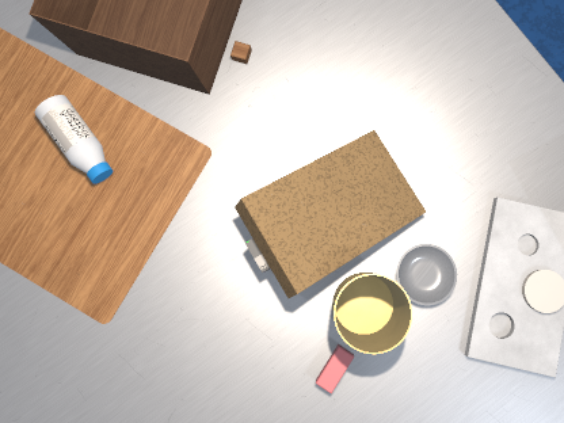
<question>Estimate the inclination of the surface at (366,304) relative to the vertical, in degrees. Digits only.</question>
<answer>90</answer>
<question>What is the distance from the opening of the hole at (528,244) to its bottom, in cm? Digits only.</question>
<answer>0.9</answer>
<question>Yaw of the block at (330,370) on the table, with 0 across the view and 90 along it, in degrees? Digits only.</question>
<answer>57</answer>
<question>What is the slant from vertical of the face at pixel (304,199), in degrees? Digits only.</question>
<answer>68</answer>
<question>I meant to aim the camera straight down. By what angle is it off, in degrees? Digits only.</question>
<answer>6</answer>
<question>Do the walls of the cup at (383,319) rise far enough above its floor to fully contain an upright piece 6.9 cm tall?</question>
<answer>yes</answer>
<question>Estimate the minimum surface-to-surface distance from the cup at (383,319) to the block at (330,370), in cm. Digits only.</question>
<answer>2.0</answer>
